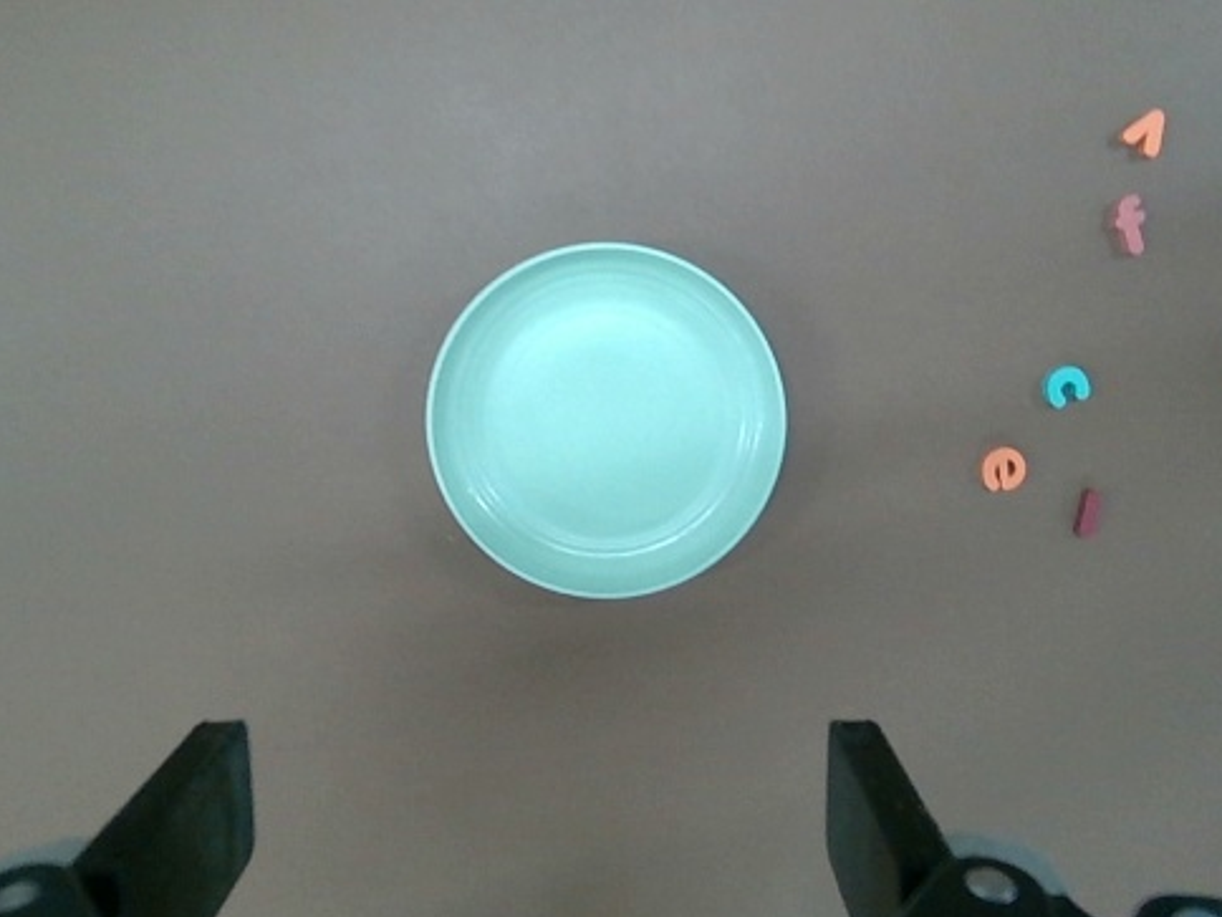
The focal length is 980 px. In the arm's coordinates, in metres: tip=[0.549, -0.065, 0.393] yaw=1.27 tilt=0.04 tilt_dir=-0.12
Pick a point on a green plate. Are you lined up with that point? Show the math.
Green plate: at (609, 418)
Going straight down, the gripper lands at: (581, 394)
Gap right in the picture ≈ 0.016 m
Gap up in the picture ≈ -0.014 m
Picture right, in the arm's axes = (cos(yaw), sin(yaw)) = (cos(1.27), sin(1.27)) = (0.296, 0.955)
Picture up, in the arm's axes = (-sin(yaw), cos(yaw)) = (-0.955, 0.296)
Move = gap right × picture right + gap up × picture up = 0.016 × (0.296, 0.955) + (-0.014) × (-0.955, 0.296) = (0.018, 0.011) m
Target = tip + move = (0.549, -0.065) + (0.018, 0.011) = (0.567, -0.054) m
Distance to move = √(0.018² + 0.011²) = 0.021 m
Lined up (within 0.02 m)? 0.021 ≥ 0.02, so no
